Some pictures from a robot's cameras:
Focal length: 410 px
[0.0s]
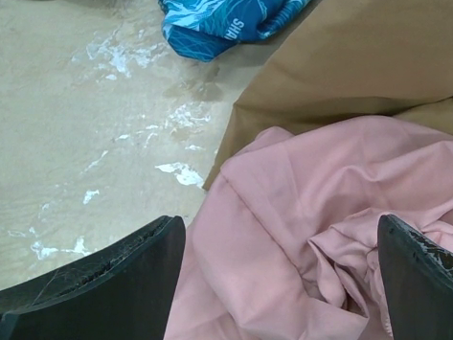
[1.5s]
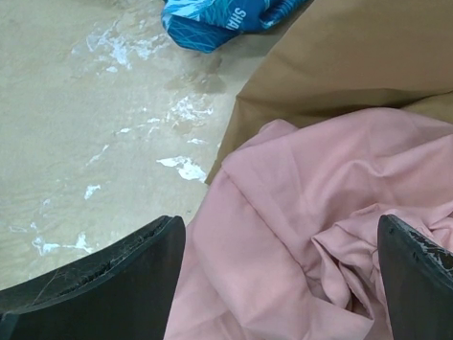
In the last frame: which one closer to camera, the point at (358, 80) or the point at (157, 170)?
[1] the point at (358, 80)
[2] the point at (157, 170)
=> 1
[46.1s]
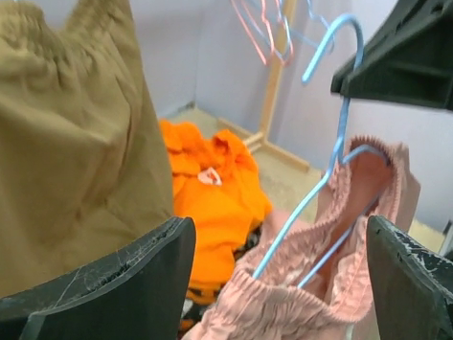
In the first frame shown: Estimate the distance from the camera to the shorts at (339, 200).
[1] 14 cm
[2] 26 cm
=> 2
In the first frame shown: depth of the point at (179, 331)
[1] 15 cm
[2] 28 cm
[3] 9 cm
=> 2
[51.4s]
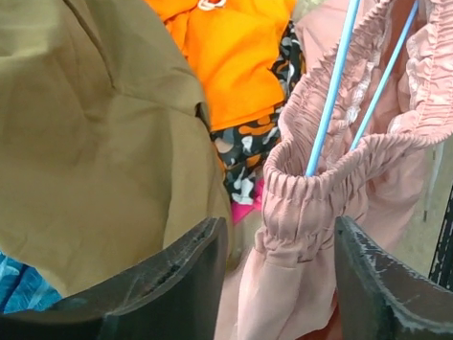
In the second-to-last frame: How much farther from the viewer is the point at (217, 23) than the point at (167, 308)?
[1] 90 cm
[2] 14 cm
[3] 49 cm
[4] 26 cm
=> 1
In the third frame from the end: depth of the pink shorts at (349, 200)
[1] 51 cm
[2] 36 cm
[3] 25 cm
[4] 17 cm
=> 3
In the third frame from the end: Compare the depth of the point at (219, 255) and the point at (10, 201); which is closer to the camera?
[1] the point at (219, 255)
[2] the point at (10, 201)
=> 1
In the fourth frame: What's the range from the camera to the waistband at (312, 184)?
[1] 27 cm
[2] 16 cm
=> 2
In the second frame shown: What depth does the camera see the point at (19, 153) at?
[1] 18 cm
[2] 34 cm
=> 2
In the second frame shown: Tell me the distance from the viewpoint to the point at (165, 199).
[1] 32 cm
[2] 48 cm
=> 1
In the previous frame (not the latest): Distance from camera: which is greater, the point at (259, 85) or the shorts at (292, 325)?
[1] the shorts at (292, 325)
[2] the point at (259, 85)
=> 2
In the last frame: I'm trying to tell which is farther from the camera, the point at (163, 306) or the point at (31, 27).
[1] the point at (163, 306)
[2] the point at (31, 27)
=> 2
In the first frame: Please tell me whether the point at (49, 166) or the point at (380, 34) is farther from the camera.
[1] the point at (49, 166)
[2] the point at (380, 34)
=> 1
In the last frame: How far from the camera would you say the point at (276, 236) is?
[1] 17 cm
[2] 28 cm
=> 1
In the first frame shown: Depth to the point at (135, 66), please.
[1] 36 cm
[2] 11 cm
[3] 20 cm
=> 1
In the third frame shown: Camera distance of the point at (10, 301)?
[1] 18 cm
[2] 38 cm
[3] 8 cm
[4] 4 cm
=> 3
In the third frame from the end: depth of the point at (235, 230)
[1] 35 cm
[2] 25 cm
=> 2
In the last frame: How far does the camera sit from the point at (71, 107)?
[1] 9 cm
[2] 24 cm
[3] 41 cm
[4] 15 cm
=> 3
